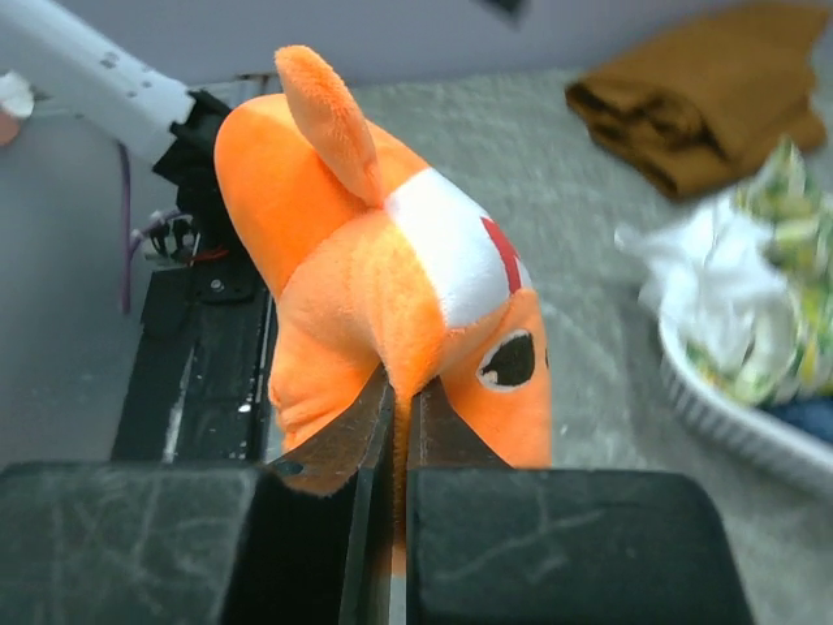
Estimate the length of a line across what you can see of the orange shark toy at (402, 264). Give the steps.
Physical size ≈ 7.5 cm
Edge pixels: (274, 295), (507, 240)
Size in pixels = √((507 − 274)² + (295 − 240)²) = 239 px
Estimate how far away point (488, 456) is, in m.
0.079
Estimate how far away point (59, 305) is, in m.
0.536
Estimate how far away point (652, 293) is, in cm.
41.3
